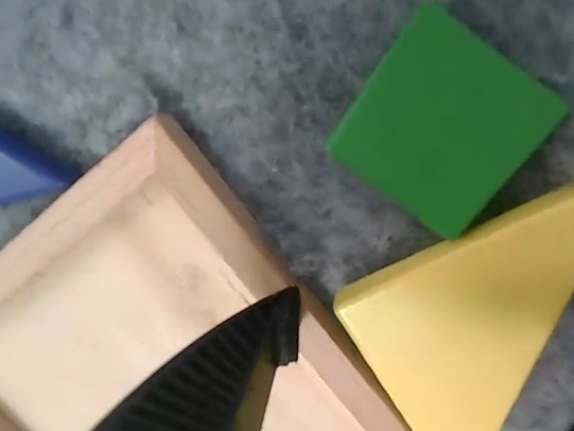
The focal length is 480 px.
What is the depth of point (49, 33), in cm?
11.1
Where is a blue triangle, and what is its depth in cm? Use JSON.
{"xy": [14, 170], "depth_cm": 12.3}
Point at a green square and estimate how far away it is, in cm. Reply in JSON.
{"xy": [448, 117], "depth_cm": 10.1}
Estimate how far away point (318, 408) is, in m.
0.14
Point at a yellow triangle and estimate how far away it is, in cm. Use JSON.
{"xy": [450, 324], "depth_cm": 12.2}
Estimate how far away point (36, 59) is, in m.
0.11
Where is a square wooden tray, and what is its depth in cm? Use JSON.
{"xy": [149, 254], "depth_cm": 13.2}
